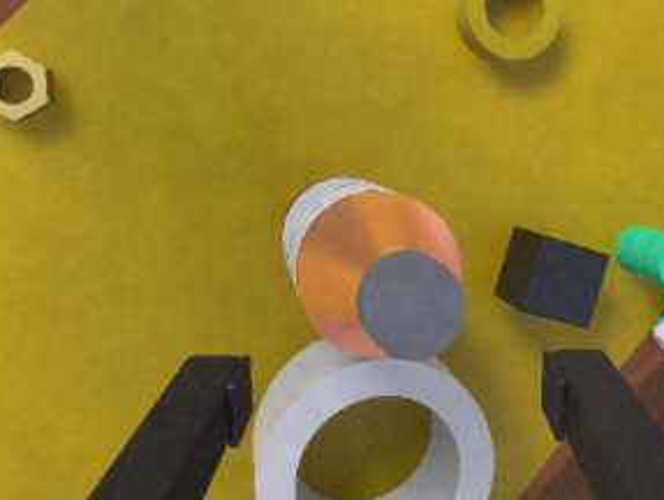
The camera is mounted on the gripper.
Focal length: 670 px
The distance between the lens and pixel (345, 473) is 14.2 inches.
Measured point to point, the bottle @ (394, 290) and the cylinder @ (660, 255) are 7.7 inches apart.
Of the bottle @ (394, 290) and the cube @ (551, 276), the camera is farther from the cube.
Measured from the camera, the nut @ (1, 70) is 11.7 inches away.
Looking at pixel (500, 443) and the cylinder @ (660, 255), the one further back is pixel (500, 443).
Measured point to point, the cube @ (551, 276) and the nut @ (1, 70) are 10.3 inches apart.
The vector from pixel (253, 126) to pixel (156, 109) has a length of 1.7 inches.
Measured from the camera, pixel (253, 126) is 12.7 inches away.
